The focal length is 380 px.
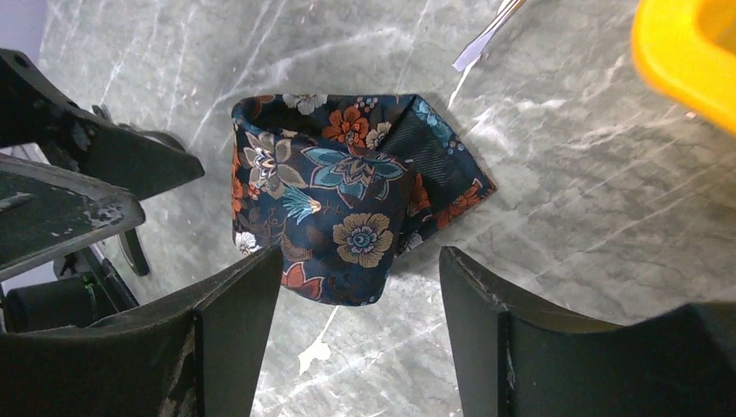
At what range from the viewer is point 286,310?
0.25 m

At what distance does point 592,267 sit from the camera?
151mm

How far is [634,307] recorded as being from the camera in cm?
14.4

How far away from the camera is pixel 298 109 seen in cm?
19.1

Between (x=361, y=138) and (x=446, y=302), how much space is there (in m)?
0.10

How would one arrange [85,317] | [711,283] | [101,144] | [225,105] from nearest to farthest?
[711,283]
[101,144]
[225,105]
[85,317]

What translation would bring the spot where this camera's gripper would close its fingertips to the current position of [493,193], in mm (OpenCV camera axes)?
(60, -25, 22)

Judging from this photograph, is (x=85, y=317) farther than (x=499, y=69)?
Yes

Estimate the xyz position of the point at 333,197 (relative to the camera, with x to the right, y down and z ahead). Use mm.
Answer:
(-17, -4, 152)

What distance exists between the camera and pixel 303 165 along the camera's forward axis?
151 mm

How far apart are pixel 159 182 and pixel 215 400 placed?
17.4cm

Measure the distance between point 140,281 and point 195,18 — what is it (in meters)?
0.24

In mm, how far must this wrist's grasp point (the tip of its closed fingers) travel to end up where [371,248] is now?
10

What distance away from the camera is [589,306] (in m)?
0.15

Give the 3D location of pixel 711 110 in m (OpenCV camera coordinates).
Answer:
(0.075, -0.021, 0.083)

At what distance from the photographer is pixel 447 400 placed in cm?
18.9

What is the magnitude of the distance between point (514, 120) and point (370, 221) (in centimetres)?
7.7

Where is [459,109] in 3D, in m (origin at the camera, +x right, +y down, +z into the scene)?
(0.040, -0.046, 0.177)

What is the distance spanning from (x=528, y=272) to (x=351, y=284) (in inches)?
3.04

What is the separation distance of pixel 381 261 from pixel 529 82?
0.325 ft

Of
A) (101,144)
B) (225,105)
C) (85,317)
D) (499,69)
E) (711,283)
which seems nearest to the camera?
(711,283)

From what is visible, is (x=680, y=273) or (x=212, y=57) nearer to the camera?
(x=680, y=273)

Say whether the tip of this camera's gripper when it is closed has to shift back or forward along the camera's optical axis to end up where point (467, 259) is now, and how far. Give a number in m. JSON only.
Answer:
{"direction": "back", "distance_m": 0.024}

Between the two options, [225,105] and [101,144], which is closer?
[101,144]

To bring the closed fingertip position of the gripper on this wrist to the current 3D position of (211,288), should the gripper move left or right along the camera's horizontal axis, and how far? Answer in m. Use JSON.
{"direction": "left", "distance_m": 0.037}

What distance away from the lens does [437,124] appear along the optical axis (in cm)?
17.6

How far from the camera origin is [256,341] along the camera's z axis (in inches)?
4.69
